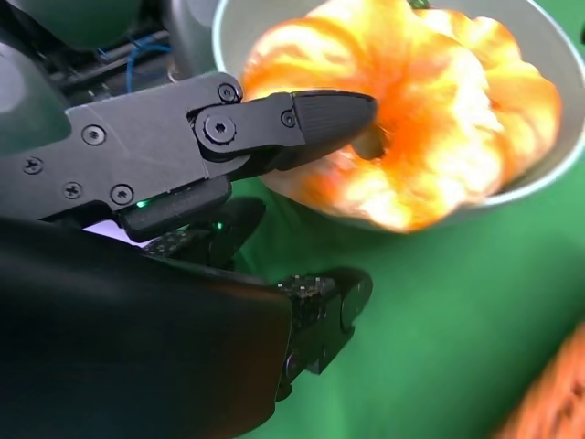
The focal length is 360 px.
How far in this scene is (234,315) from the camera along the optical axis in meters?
0.087

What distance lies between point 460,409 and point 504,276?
0.300 feet

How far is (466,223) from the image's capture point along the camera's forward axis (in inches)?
9.91

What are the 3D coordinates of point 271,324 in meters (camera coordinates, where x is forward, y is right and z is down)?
(0.098, -0.007, 0.029)

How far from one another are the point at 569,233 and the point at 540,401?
187mm

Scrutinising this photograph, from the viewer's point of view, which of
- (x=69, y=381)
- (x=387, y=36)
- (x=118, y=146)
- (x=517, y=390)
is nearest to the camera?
(x=69, y=381)

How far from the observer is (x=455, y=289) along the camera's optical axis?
0.747ft

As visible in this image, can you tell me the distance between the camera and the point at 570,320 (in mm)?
227

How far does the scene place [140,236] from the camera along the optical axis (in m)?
0.099

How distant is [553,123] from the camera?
16.8 cm

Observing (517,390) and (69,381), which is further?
(517,390)

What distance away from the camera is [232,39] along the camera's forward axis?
0.617 ft

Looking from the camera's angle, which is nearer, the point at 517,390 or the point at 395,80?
the point at 395,80

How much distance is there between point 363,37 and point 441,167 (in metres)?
0.055

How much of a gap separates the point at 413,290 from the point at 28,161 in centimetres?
20.5

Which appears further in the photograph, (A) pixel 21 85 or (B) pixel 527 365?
(A) pixel 21 85

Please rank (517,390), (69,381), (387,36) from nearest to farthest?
(69,381)
(387,36)
(517,390)

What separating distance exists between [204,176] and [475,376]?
19.5cm

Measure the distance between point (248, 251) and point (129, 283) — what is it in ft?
0.506

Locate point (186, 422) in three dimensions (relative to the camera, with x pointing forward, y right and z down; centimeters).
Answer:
(7.9, -2.5, 4.6)

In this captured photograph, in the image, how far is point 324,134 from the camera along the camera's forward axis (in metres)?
0.122

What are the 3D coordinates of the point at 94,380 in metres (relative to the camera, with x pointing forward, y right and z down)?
(0.065, -0.037, 0.030)

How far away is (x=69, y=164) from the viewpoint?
8.9cm
